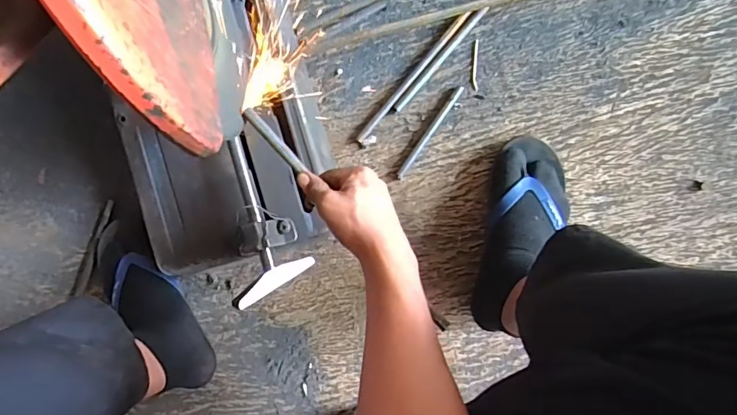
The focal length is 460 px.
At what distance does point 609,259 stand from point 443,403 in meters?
0.173

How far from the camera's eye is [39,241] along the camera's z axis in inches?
27.96

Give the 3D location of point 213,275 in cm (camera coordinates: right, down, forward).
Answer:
(-22.8, 10.1, 68.1)

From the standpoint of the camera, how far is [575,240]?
40.1 centimetres

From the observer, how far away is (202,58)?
34.5 cm

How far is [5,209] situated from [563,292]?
79.2 centimetres

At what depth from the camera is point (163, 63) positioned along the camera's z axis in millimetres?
293

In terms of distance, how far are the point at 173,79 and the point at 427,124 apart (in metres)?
0.410

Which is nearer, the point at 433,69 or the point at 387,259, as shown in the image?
the point at 387,259

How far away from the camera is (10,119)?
0.724 metres

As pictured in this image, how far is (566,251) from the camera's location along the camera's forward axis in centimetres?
39.6

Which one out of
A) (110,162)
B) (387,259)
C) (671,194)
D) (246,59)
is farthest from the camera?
(110,162)

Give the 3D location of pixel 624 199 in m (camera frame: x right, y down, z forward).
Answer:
(0.354, -0.011, 0.621)

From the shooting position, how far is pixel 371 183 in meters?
0.432

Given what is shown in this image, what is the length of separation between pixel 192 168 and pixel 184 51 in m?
0.327

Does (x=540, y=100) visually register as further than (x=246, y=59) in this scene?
Yes

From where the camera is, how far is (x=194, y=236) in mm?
623

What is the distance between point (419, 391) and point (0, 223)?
72.2cm

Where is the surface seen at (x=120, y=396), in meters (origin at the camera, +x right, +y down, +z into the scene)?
(-0.254, 0.195, 0.475)

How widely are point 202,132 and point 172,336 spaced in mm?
397

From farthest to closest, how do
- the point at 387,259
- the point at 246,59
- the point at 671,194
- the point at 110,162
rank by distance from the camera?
the point at 110,162
the point at 671,194
the point at 246,59
the point at 387,259

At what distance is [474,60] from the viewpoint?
64.5 cm

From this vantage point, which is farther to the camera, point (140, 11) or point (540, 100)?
point (540, 100)
